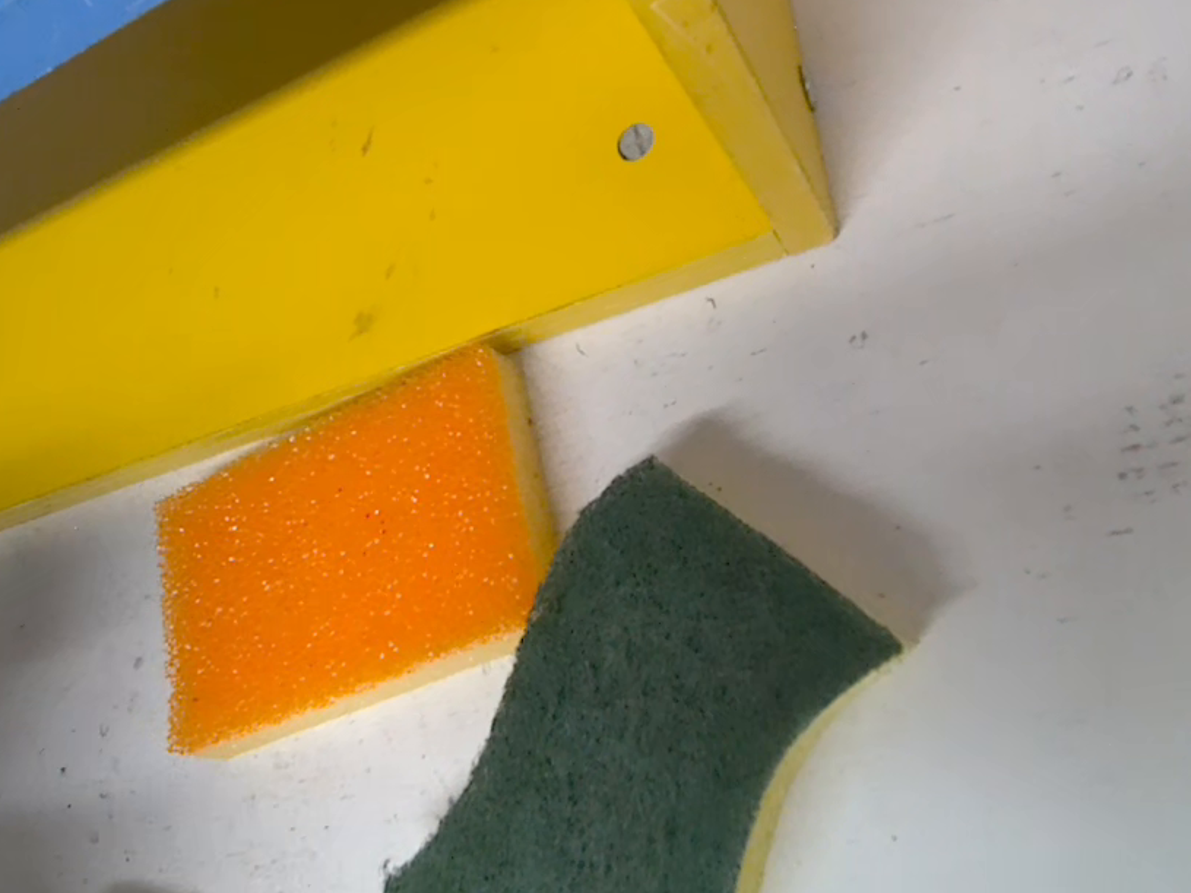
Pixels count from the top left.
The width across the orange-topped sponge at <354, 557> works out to 2.8 inches.
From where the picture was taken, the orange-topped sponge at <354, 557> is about 9.8 inches away.
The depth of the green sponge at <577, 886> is 7.9 inches.
